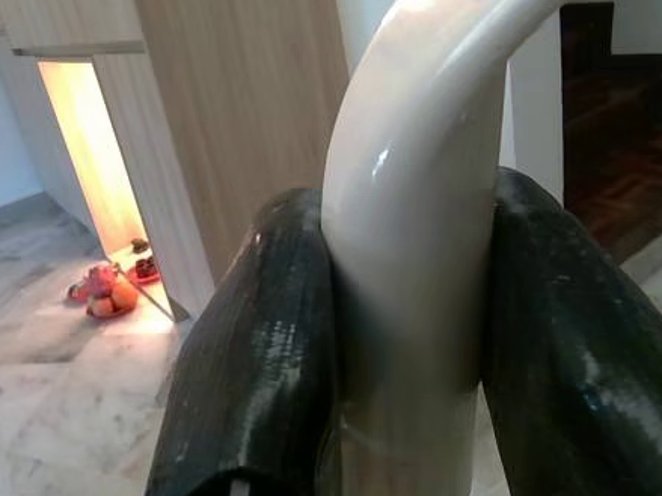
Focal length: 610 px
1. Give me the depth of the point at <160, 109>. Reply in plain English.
Close to 1127 millimeters.
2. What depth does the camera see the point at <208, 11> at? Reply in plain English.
1090 millimeters, roughly.
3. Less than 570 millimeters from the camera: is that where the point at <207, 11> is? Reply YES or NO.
NO.
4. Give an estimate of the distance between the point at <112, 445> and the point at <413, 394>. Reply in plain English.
It's about 1341 millimeters.
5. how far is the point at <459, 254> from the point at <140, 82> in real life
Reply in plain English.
1193 millimeters or so.
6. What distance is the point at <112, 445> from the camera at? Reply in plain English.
About 1279 millimeters.
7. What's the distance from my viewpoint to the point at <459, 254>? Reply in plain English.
70 millimeters.
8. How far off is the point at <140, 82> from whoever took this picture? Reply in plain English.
I'd estimate 1152 millimeters.
